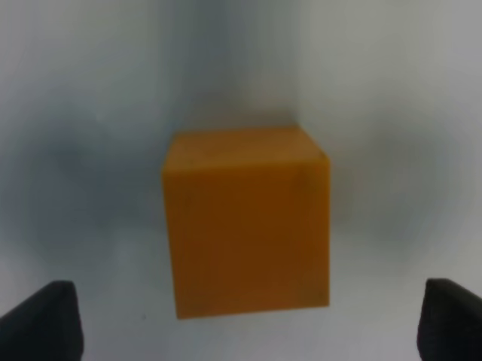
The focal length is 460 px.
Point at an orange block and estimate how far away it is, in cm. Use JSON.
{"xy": [246, 191], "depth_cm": 11.9}
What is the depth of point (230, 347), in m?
0.186
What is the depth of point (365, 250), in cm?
17.6
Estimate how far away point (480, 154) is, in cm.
16.8
